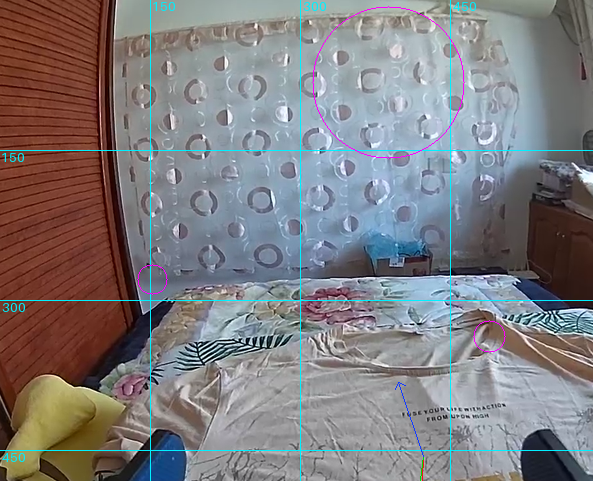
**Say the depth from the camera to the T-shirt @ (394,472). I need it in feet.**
0.9

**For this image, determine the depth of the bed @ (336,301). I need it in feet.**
4.5

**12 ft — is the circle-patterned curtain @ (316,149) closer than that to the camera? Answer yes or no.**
yes

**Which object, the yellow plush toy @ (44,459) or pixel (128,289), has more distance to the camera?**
pixel (128,289)

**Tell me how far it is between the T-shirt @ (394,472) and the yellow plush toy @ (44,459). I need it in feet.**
1.6

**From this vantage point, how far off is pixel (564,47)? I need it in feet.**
6.3

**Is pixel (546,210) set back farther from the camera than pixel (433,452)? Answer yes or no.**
yes

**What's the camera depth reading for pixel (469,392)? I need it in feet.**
1.2

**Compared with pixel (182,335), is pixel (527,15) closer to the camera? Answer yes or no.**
no

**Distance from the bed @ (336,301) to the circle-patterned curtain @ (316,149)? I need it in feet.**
3.5

